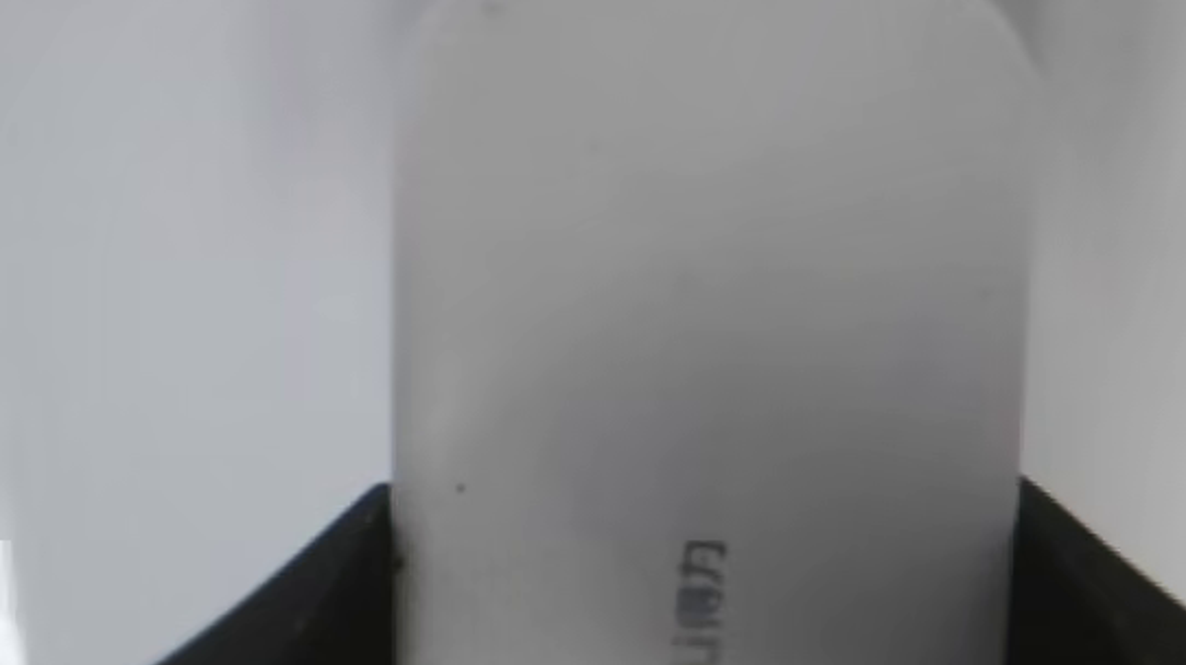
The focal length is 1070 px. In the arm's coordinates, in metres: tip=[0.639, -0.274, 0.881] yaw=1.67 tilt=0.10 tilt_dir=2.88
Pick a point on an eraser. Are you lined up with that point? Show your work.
Eraser: pixel (712, 390)
Where the gripper would land: (695, 550)
Offset right in the picture ≈ 0.001 m
Offset up in the picture ≈ 0.024 m
Picture right, in the arm's axes = (cos(yaw), sin(yaw)) = (cos(1.67), sin(1.67)) = (-0.099, 0.995)
Picture up, in the arm's axes = (-sin(yaw), cos(yaw)) = (-0.995, -0.099)
Move = offset right * picture right + offset up * picture up = 0.001 * (-0.099, 0.995) + 0.024 * (-0.995, -0.099) = (-0.024, -0.001) m
Goal = tip + move = (0.639, -0.274) + (-0.024, -0.001) = (0.615, -0.275) m
Distance to move = sqrt((-0.024)^2 + (-0.001)^2) = 0.024 m
Lined up (within 0.02 m)? 0.024 >= 0.02, so no
